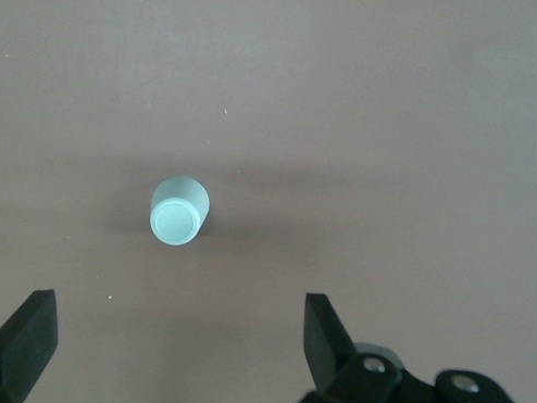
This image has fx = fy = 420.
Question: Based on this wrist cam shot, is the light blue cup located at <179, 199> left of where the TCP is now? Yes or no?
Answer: yes

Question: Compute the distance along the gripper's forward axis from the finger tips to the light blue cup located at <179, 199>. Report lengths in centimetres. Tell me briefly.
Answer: Estimated 30.7 cm.

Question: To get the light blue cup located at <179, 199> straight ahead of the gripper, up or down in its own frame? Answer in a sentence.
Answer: It's down.

